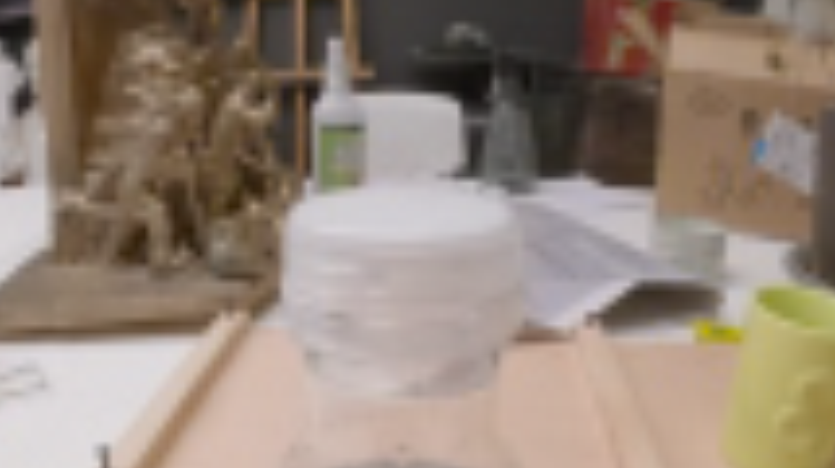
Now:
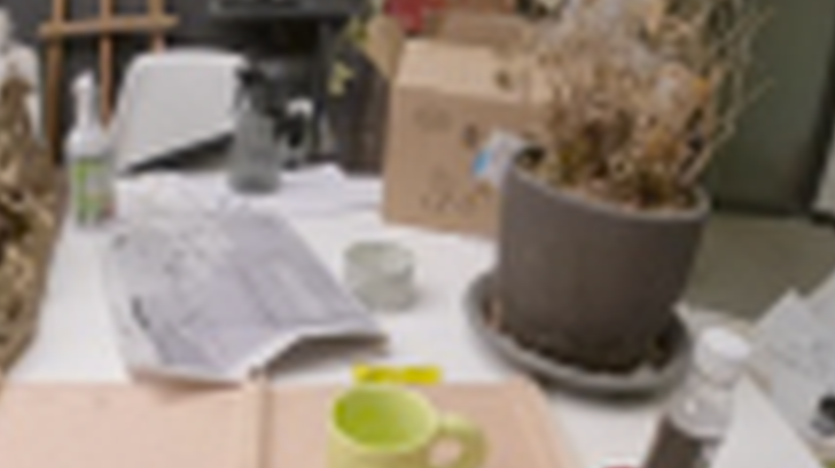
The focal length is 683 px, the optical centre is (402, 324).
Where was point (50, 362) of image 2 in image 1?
[312, 313]
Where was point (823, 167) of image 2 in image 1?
out of view
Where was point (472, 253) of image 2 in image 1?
[757, 247]
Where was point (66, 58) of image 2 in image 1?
hidden
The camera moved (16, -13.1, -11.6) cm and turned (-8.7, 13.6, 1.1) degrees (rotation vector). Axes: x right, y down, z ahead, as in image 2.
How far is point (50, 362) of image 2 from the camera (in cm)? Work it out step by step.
Match in image 1: (312, 313)
Lens distortion: too large to triangulate
Estimated depth ≈ 65.0 cm
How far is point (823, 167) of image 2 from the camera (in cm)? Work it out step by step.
Match in image 1: out of view, so can't triangulate
Estimated depth ≈ 356.0 cm
